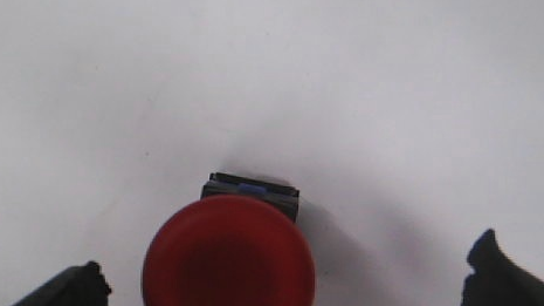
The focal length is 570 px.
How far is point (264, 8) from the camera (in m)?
0.198
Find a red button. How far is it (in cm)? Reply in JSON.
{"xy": [229, 265], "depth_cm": 12.6}
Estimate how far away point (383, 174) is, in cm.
20.1
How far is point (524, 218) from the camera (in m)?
0.201
